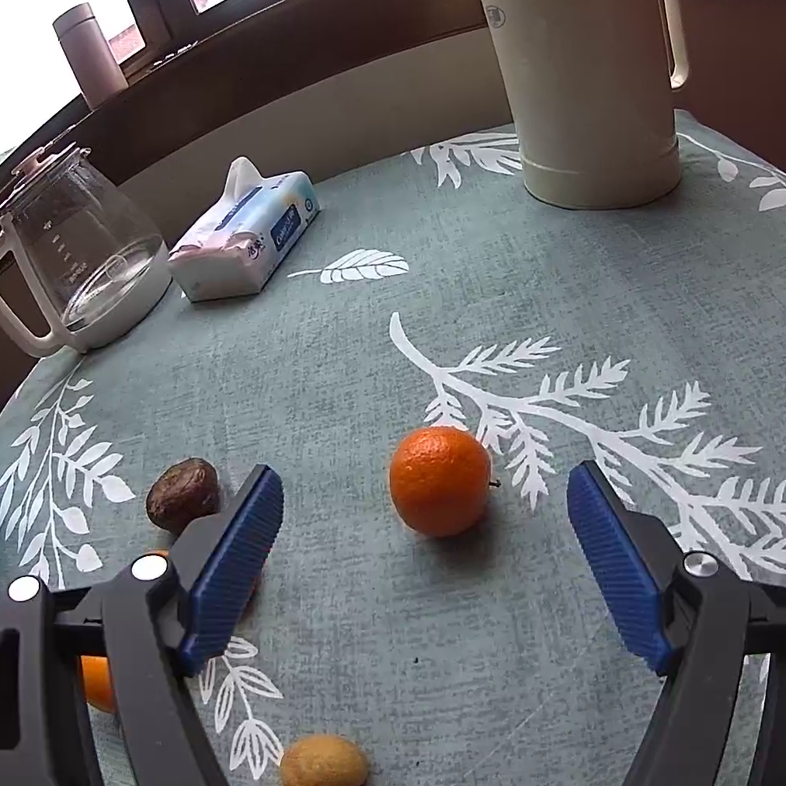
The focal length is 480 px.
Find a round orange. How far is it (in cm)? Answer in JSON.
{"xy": [439, 467], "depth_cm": 15.4}
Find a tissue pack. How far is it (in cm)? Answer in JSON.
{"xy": [228, 253], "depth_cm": 33.9}
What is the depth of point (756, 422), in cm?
15.6
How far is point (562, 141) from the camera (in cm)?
28.8
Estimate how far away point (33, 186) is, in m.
0.314
